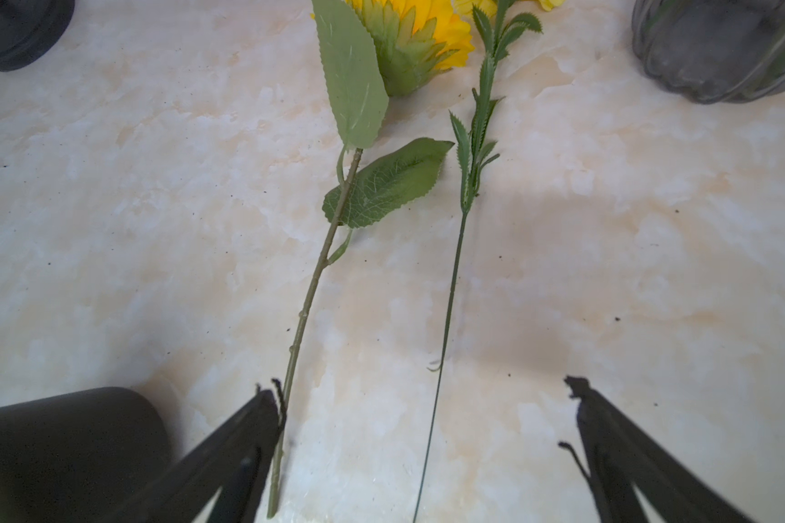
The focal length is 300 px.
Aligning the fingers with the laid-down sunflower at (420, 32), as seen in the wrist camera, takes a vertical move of 0.109 metres up.
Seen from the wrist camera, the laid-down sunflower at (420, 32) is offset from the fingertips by 0.006 metres to the left.
